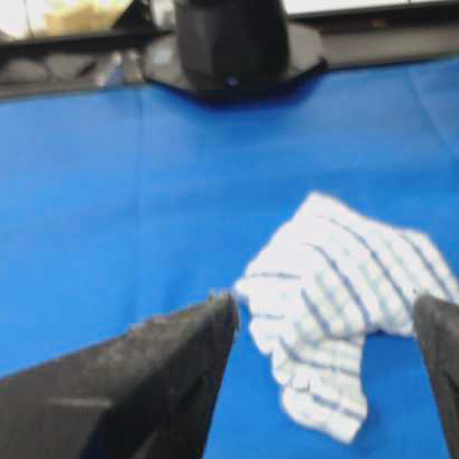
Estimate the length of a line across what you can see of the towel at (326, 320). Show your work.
Physical span ≈ 13.1 cm
Edges: (276, 380), (404, 229)
Span in the image = √((404 - 276)² + (380 - 229)²) = 198 px
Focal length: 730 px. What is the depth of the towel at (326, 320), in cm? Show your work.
Distance from the camera = focal length × physical span / span in the image = 730 × 13.1 / 198 = 48.3 cm
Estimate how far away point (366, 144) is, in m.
0.70
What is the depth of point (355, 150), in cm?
68.7
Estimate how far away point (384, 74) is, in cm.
81.3
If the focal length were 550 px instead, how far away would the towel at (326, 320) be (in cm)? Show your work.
Distance from the camera = focal length × physical span / span in the image = 550 × 13.1 / 198 = 36.4 cm
